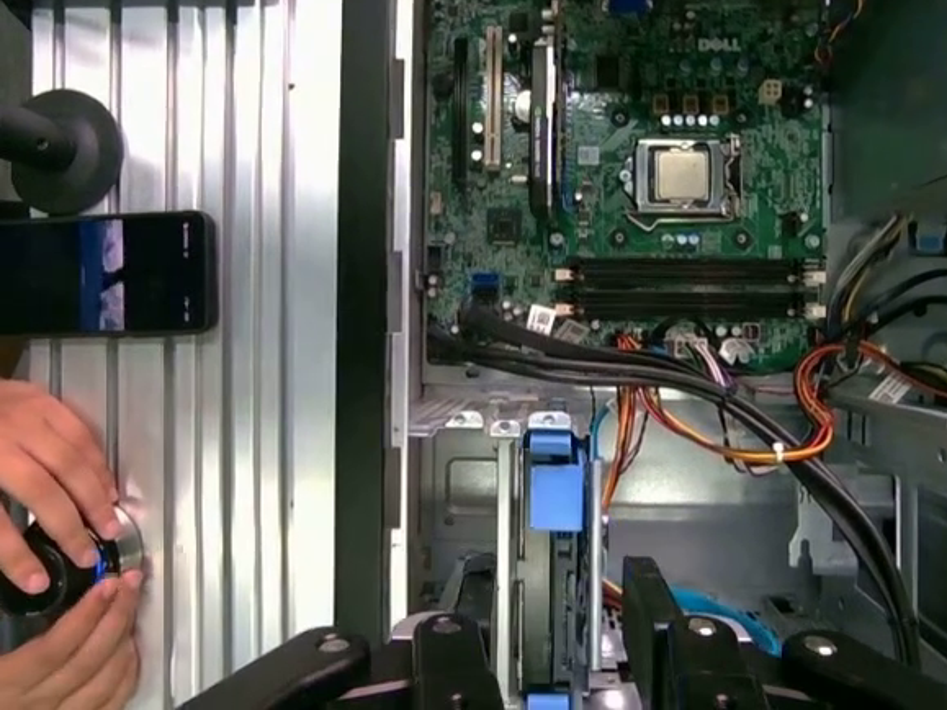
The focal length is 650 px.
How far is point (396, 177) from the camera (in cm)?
25.2
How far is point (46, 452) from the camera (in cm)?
39.0
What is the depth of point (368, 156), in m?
0.247
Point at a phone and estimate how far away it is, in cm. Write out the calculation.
Location: (107, 272)
Endpoints: (108, 217), (110, 335)
Apparent span = sqrt((110 - 108)^2 + (335 - 217)^2) = 118 px
True span: about 7.6 cm
Distance = focal length * true span / apparent span = 650 * 7.6 / 118 = 41.9 cm
